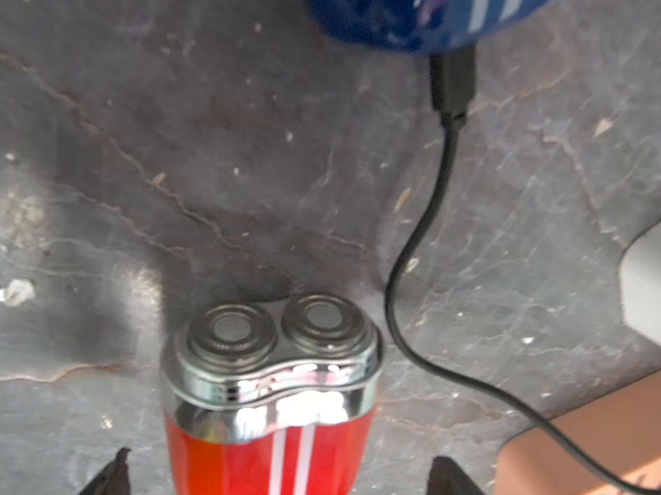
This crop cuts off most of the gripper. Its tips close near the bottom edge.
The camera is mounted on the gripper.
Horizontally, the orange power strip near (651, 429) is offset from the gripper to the right.
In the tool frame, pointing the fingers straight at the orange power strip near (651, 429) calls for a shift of 16.7 centimeters to the right and 5.2 centimeters down.
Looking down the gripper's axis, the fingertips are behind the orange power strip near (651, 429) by 6.4 centimeters.
